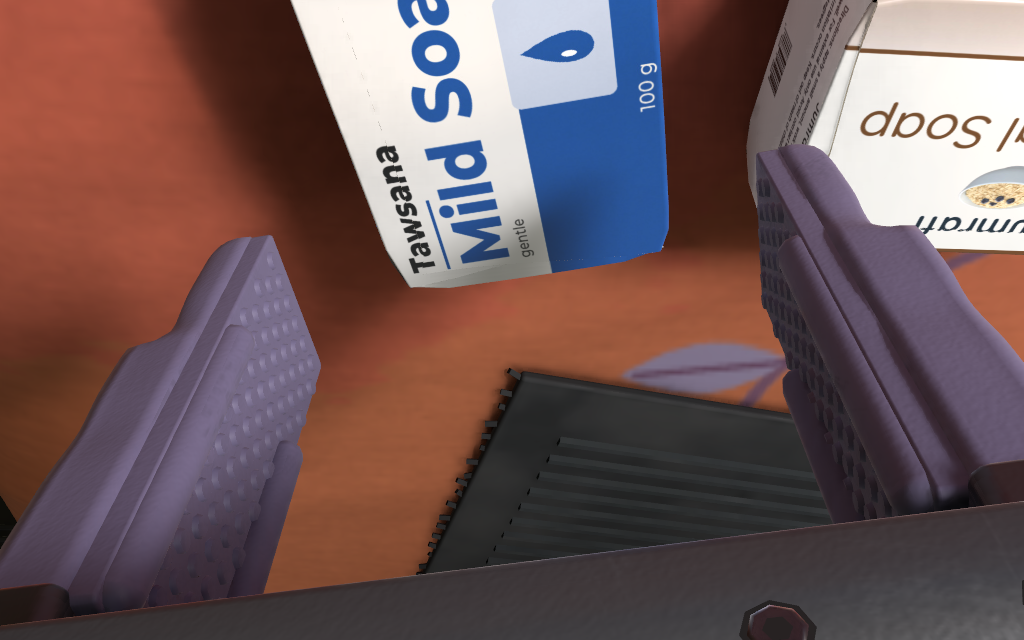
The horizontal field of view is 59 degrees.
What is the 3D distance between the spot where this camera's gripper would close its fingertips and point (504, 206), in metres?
0.036

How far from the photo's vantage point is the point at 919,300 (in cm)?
10.1

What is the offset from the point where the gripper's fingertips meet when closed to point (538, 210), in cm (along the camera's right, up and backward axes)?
(0.4, 1.4, -3.4)

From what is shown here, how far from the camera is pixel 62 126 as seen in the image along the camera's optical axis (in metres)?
0.209

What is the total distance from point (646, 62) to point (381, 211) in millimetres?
61

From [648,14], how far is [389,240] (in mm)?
72

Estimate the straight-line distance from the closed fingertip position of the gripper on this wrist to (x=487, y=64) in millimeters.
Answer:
38

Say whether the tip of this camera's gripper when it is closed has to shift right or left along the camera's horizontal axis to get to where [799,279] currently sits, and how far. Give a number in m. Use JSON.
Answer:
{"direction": "right", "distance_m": 0.034}

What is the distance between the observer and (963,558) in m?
0.061

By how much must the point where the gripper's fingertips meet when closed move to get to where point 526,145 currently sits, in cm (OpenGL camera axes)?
(0.1, 2.5, -2.2)

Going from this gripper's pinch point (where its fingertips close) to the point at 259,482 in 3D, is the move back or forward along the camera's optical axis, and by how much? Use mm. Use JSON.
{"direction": "back", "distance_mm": 25}

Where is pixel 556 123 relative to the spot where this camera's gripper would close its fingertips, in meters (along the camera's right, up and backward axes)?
(0.007, 0.028, -0.018)

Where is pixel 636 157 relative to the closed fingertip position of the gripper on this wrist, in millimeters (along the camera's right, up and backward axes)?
(23, 23, -25)

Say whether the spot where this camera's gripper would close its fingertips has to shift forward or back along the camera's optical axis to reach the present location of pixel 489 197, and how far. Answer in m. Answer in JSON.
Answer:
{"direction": "forward", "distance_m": 0.031}

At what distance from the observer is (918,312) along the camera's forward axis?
0.325 ft

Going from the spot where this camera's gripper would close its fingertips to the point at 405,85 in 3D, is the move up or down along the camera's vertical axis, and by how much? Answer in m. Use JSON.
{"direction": "up", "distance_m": 0.033}

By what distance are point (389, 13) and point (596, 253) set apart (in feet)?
0.230

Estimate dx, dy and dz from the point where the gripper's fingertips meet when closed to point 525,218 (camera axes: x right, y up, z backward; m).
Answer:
(0.001, 0.012, -0.036)

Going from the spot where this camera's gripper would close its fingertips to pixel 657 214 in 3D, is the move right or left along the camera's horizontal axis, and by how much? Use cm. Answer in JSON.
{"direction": "right", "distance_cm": 2.9}

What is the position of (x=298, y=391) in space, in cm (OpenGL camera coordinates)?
(-3.6, -1.2, -15.1)
